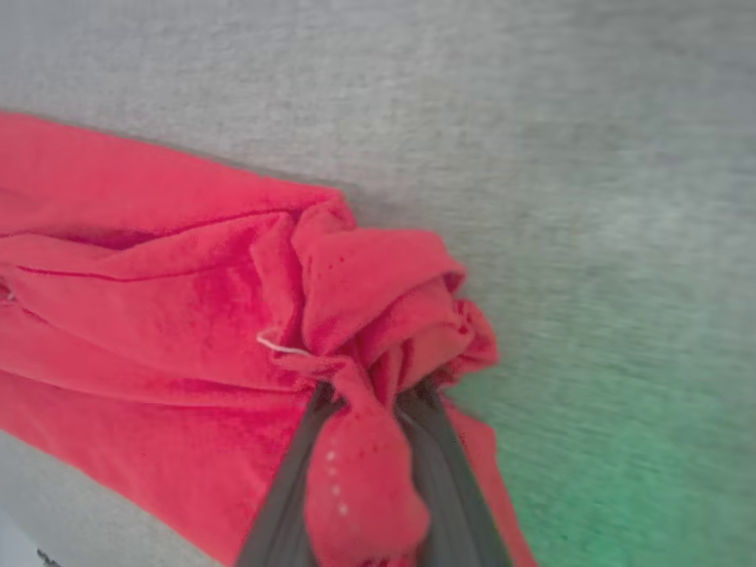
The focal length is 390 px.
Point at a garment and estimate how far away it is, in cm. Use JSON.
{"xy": [126, 290], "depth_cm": 12.1}
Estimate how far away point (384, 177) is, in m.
0.105
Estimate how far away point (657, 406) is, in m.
0.083
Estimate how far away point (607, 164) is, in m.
0.086
